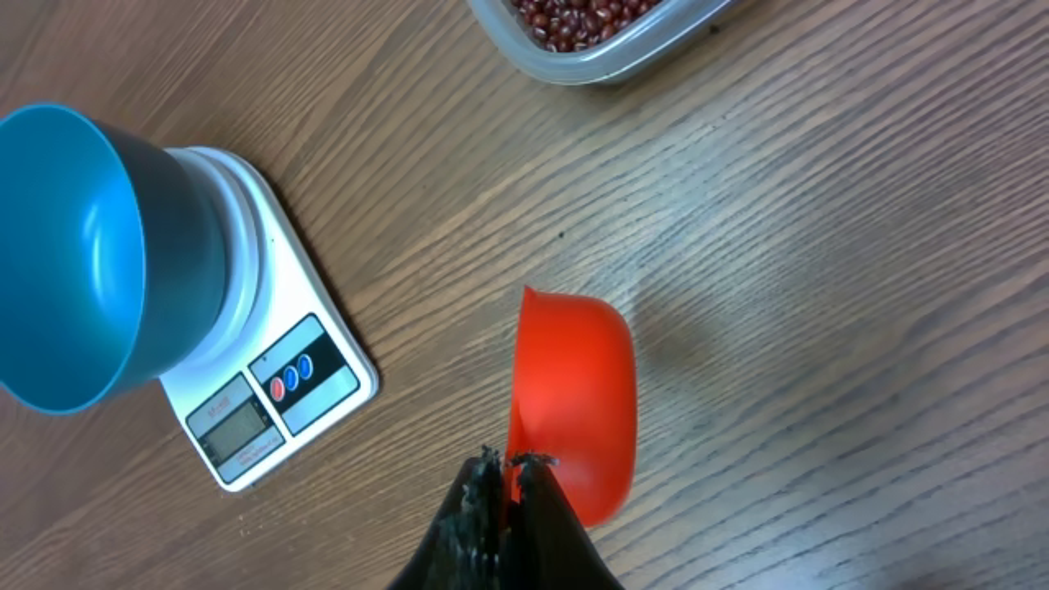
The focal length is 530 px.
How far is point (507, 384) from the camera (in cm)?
30.1
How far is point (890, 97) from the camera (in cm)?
23.0
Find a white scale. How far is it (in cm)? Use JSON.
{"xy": [274, 377], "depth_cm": 33.9}
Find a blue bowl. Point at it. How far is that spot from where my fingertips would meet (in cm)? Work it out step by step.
Where the fingertips would meet: pixel (518, 487), depth ≈ 9.5 cm
Blue bowl: pixel (110, 236), depth ≈ 35.7 cm
Forward = object depth − fingertip depth = 35.7 − 9.5 = 26.2 cm
Right of the fingertips ≈ -27.7 cm
Down from the fingertips ≈ -7.2 cm
Distance = √(forward² + right² + down²) = √(26.2² + (-27.7)² + (-7.2)²) = 38.8 cm
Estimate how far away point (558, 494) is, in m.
0.077
